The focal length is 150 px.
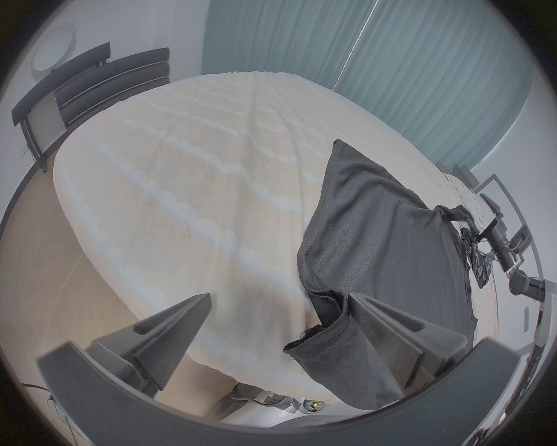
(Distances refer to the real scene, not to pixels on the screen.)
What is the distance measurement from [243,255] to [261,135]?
20.8 cm

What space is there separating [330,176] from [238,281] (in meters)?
0.189

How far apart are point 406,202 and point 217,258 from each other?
367mm

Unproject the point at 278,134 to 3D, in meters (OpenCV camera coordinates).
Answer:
(0.001, -0.162, 0.249)

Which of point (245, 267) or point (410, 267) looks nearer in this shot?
point (245, 267)

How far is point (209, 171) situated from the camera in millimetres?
167

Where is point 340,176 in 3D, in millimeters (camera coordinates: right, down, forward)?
(97, -73, 219)

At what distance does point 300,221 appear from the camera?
16.5 cm

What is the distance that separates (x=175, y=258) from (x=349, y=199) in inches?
8.52

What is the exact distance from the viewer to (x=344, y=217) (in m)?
0.178

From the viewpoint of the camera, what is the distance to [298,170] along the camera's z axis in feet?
0.677

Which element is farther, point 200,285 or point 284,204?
point 284,204

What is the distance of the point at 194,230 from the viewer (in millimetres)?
128

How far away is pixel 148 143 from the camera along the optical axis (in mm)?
163

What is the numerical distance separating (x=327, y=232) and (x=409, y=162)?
0.646 m

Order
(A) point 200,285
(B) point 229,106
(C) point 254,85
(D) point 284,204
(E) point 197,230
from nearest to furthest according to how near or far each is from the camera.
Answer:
1. (A) point 200,285
2. (E) point 197,230
3. (D) point 284,204
4. (B) point 229,106
5. (C) point 254,85

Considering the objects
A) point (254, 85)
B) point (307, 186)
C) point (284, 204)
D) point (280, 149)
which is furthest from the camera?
point (254, 85)

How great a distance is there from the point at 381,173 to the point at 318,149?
0.151 meters

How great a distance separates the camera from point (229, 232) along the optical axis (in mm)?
134

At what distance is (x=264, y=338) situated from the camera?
101 mm

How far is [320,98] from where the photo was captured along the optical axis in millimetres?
546

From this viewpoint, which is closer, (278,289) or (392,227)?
(278,289)

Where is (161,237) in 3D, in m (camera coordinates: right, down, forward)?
(-0.106, 0.013, 0.115)
